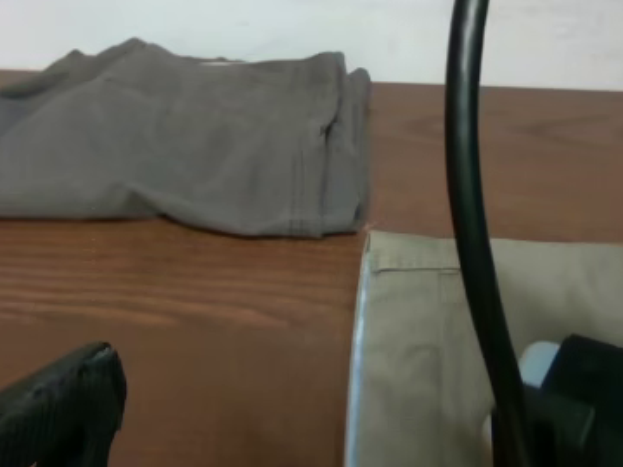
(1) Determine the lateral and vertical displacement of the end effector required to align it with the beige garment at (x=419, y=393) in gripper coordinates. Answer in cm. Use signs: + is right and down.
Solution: [1.5, 15.4]
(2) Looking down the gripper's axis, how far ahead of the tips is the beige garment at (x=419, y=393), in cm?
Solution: 13.5
